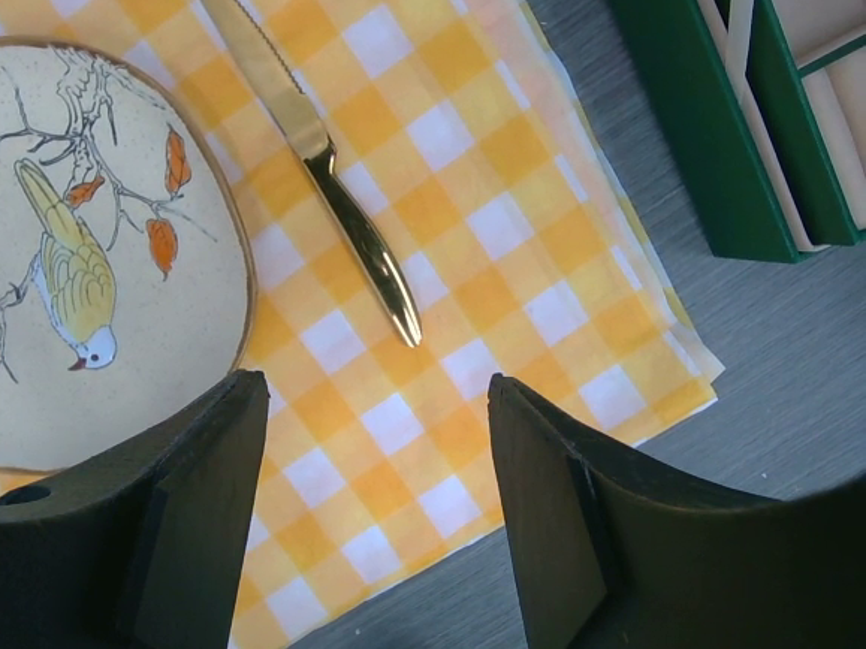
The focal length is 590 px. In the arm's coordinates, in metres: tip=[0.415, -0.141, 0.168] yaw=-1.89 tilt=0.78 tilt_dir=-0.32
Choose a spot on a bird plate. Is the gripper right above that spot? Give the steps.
Bird plate: at (83, 269)
Going straight down, the gripper lands at: (378, 322)
Gap right in the image ≈ -0.142 m
Gap up in the image ≈ 0.026 m
Image right, in the arm's axes = (cos(yaw), sin(yaw)) = (cos(-1.89), sin(-1.89)) = (-0.314, -0.949)
Image up, in the arm's axes = (-sin(yaw), cos(yaw)) = (0.949, -0.314)
Move = gap right × image right + gap up × image up = -0.142 × (-0.314, -0.949) + 0.026 × (0.949, -0.314) = (0.069, 0.127) m
New position = tip + move = (0.415, -0.141) + (0.069, 0.127) = (0.484, -0.014) m
Length of the move = √(0.069² + 0.127²) = 0.145 m
Lined up (within 0.02 m)? 0.145 ≥ 0.02, so no
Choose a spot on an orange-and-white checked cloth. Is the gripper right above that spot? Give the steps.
Orange-and-white checked cloth: at (471, 160)
Going straight down, the gripper lands at: (378, 322)
Gap right in the image ≈ 0.045 m
Gap up in the image ≈ 0.078 m
Image right, in the arm's axes = (cos(yaw), sin(yaw)) = (cos(-1.89), sin(-1.89)) = (-0.314, -0.949)
Image up, in the arm's axes = (-sin(yaw), cos(yaw)) = (0.949, -0.314)
Move = gap right × image right + gap up × image up = 0.045 × (-0.314, -0.949) + 0.078 × (0.949, -0.314) = (0.060, -0.067) m
New position = tip + move = (0.415, -0.141) + (0.060, -0.067) = (0.475, -0.208) m
Length of the move = √(0.060² + (-0.067)²) = 0.090 m
Lined up (within 0.02 m)? 0.090 ≥ 0.02, so no
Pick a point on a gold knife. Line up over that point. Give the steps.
Gold knife: at (253, 50)
Going straight down, the gripper lands at: (378, 322)
Gap right in the image ≈ -0.058 m
Gap up in the image ≈ 0.129 m
Image right, in the arm's axes = (cos(yaw), sin(yaw)) = (cos(-1.89), sin(-1.89)) = (-0.314, -0.949)
Image up, in the arm's axes = (-sin(yaw), cos(yaw)) = (0.949, -0.314)
Move = gap right × image right + gap up × image up = -0.058 × (-0.314, -0.949) + 0.129 × (0.949, -0.314) = (0.141, 0.015) m
New position = tip + move = (0.415, -0.141) + (0.141, 0.015) = (0.556, -0.126) m
Length of the move = √(0.141² + 0.015²) = 0.142 m
Lined up before moving (within 0.02 m)? 0.142 ≥ 0.02, so no
